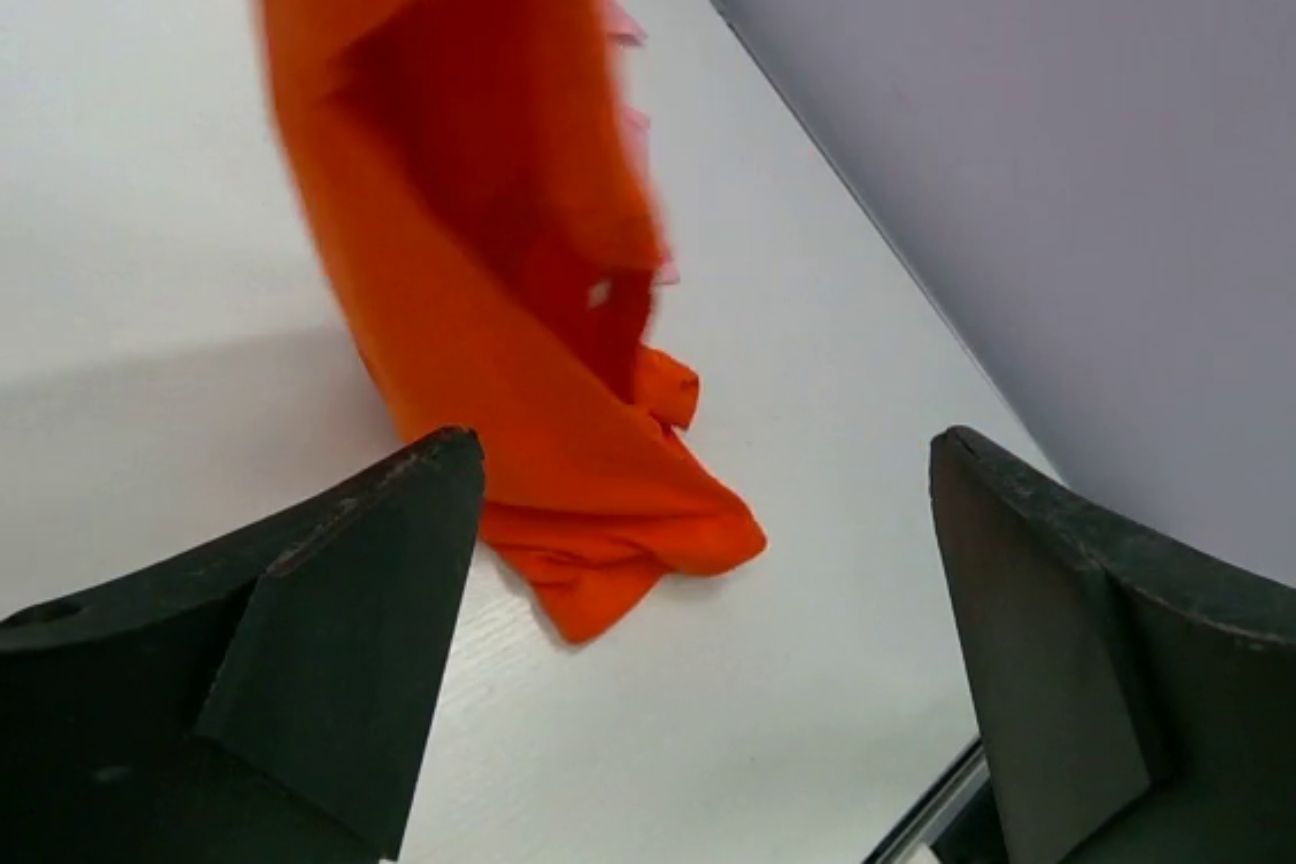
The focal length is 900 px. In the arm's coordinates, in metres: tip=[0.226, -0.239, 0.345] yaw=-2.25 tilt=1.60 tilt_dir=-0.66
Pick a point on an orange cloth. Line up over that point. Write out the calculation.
Orange cloth: pixel (483, 297)
Going straight down, the gripper lands at: (317, 845)
Error right in the picture ~ -0.012 m (measured in the arm's xy plane; from this camera angle, the point appears right of the landing spot)
Error up in the picture ~ 0.176 m
Picture right, in the arm's axes = (cos(yaw), sin(yaw)) = (cos(-2.25), sin(-2.25)) = (-0.628, -0.778)
Picture up, in the arm's axes = (-sin(yaw), cos(yaw)) = (0.778, -0.628)
Move = error right * picture right + error up * picture up = -0.012 * (-0.628, -0.778) + 0.176 * (0.778, -0.628) = (0.144, -0.101) m
Goal = tip + move = (0.226, -0.239) + (0.144, -0.101) = (0.370, -0.340) m
Distance to move = sqrt(0.144**2 + (-0.101)**2) = 0.176 m
Lined up before moving (within 0.02 m)? 0.176 >= 0.02, so no
